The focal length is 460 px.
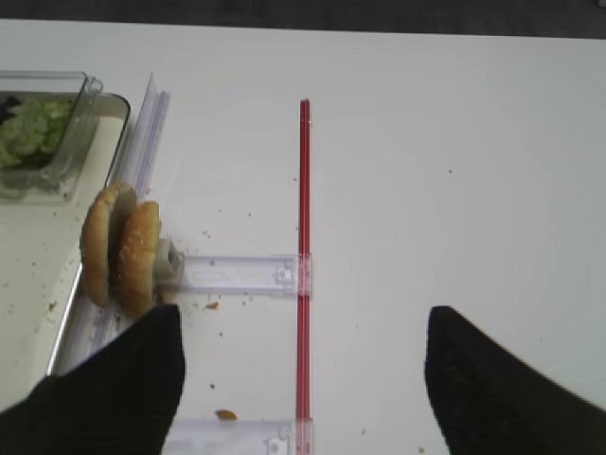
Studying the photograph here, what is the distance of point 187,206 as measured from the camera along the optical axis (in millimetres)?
453

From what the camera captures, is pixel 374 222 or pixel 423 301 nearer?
pixel 423 301

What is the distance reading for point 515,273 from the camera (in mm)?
422

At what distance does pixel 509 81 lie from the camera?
22.89 inches

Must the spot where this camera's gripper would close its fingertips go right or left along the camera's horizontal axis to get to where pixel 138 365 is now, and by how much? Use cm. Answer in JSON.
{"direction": "left", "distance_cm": 3.2}

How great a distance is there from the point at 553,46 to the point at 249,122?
427 mm

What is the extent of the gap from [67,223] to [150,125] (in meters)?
0.141

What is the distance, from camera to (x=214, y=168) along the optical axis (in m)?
0.482

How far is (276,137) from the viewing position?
51.0cm

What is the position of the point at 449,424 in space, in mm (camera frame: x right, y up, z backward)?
(32, -47, -104)

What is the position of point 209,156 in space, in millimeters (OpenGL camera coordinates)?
(-102, 60, -491)

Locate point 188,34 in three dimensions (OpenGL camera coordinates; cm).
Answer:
(-15.4, 23.5, -61.2)

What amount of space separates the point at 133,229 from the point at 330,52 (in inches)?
14.89

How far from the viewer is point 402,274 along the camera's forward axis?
0.417 m

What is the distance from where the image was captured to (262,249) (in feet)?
1.402

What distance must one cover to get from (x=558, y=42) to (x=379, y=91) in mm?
277

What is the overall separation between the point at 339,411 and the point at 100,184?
0.311 metres

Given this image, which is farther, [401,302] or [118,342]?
[401,302]

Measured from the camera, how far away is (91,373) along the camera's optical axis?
8.4 centimetres

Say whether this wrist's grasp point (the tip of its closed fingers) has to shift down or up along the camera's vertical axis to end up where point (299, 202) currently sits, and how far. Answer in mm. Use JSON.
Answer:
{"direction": "up", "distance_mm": 44}

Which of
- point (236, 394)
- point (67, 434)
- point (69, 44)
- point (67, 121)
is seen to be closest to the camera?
point (67, 434)

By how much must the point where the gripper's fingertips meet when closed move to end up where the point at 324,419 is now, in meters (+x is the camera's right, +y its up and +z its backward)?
(0.014, -0.120, -0.226)

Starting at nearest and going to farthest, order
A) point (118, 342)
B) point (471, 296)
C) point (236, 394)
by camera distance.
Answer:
point (118, 342)
point (236, 394)
point (471, 296)

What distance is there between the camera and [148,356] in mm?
96

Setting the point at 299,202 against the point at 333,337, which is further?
the point at 299,202

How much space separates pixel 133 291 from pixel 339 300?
16.8cm

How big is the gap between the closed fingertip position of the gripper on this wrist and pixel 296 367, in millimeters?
263
